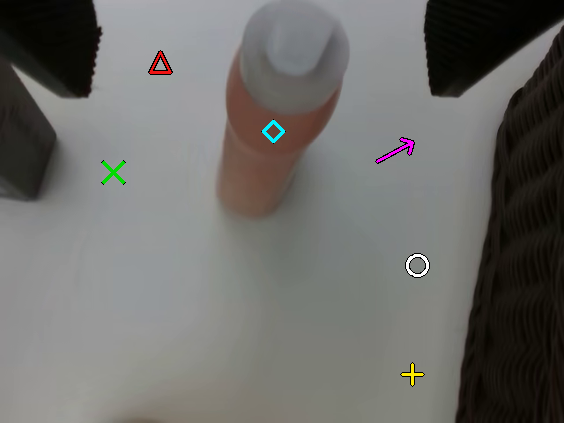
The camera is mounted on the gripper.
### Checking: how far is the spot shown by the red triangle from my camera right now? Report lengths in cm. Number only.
24.7

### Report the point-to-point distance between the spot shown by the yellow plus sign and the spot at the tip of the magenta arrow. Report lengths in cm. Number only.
10.8

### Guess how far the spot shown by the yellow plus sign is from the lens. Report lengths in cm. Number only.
23.7

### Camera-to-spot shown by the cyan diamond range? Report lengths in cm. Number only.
15.2

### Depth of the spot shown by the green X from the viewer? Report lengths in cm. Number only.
23.3

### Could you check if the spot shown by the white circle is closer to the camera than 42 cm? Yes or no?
Yes

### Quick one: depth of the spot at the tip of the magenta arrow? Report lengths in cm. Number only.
26.2

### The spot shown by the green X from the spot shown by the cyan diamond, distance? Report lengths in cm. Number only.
10.7

